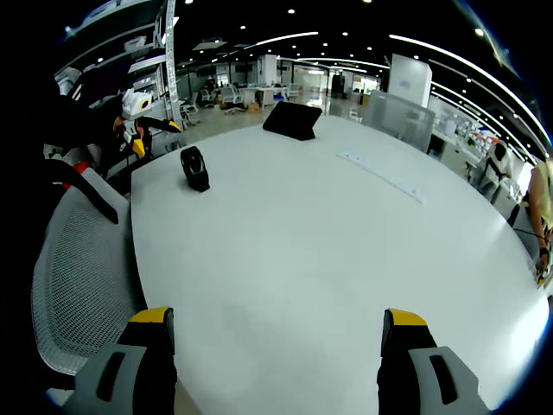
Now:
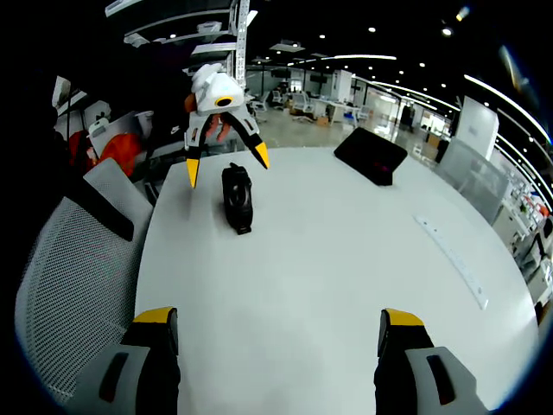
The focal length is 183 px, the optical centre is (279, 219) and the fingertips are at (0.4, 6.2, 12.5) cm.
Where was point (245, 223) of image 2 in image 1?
[205, 183]
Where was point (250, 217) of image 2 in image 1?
[207, 178]
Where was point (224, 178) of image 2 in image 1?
[183, 157]
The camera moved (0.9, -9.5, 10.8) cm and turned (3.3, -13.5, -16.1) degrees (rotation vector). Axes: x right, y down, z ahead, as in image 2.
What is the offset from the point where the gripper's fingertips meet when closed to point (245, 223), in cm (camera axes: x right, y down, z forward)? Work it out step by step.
Match in image 1: (205, 183)
Lens distortion: too large to triangulate
Estimated depth ≈ 29.5 cm
Right of the camera = (x − centre x) × depth ÷ focal length = (245 − 279) × 29.5 ÷ 183 = -5.5 cm
Down from the camera = (y − centre y) × depth ÷ focal length = (223 − 219) × 29.5 ÷ 183 = 0.6 cm
Offset = (right, down, depth) − fingertips = (-5.5, 0.6, 29.5) − (0.4, 6.2, 12.5) = (-5.9, -5.6, 17.0) cm
Between the fingers? no
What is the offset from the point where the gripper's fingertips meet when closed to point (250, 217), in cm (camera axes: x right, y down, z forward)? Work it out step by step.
Match in image 1: (207, 178)
Lens distortion: too large to triangulate
Estimated depth ≈ 29.1 cm
Right of the camera = (x − centre x) × depth ÷ focal length = (250 − 279) × 29.1 ÷ 183 = -4.6 cm
Down from the camera = (y − centre y) × depth ÷ focal length = (217 − 219) × 29.1 ÷ 183 = -0.3 cm
Offset = (right, down, depth) − fingertips = (-4.6, -0.3, 29.1) − (0.4, 6.2, 12.5) = (-5.0, -6.5, 16.6) cm
Between the fingers? no
